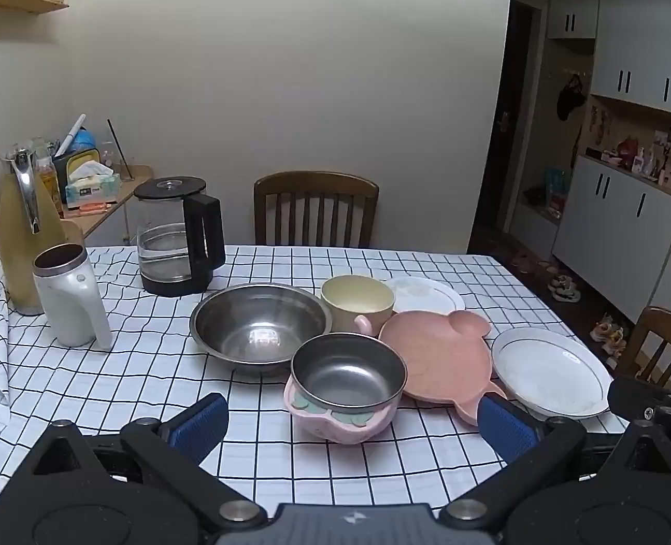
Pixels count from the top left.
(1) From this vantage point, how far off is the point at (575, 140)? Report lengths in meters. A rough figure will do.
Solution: 2.58 meters or so.
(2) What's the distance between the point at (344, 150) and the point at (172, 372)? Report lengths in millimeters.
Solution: Roughly 1113 millimeters in a straight line.
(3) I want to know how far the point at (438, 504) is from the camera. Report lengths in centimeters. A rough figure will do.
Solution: 33 centimeters.
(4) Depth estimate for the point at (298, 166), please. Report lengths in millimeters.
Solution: Maybe 1390 millimeters.
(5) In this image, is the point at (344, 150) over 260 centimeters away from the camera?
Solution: no
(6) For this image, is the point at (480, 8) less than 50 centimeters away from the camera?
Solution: no
